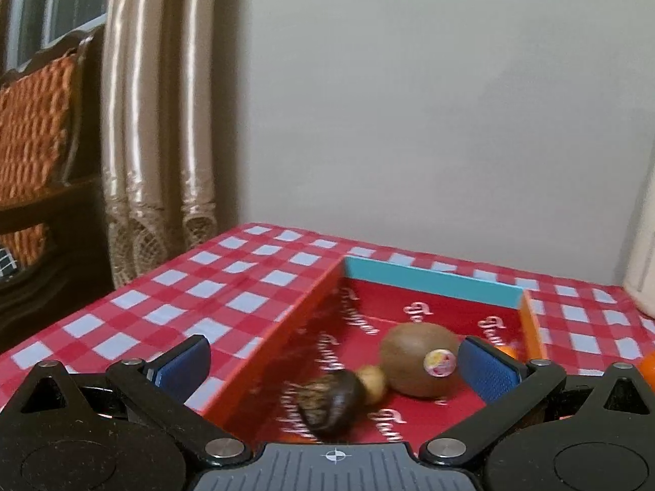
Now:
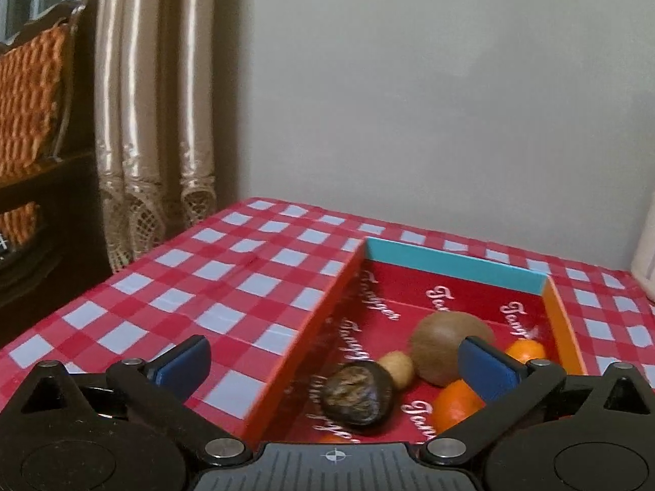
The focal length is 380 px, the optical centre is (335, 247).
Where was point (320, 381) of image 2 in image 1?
[292, 388]
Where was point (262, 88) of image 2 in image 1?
[260, 118]
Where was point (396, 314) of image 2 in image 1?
[375, 329]
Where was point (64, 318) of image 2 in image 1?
[64, 328]
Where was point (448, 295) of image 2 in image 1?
[426, 311]
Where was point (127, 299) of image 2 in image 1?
[124, 313]
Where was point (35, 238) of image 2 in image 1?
[43, 259]
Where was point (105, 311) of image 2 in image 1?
[102, 322]
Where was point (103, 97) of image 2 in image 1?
[108, 125]
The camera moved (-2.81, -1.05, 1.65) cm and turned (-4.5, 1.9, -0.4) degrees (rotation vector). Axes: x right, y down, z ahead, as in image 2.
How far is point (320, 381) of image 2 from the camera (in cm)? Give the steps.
Same point in image 1: (292, 388)
Lens distortion: too large to triangulate
Depth by eye ≈ 24.2 cm
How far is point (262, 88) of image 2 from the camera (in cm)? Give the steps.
Same point in image 1: (260, 118)
Lens distortion: too large to triangulate
Depth by eye ≈ 57.0 cm
